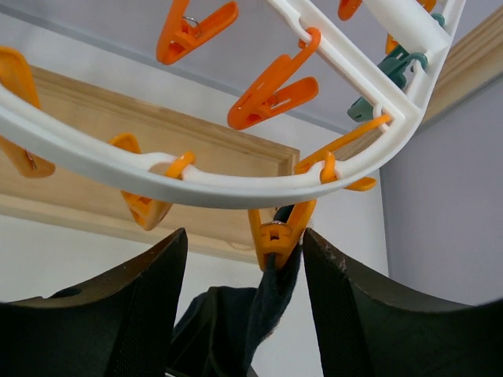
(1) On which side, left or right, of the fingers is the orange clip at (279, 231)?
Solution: Right.
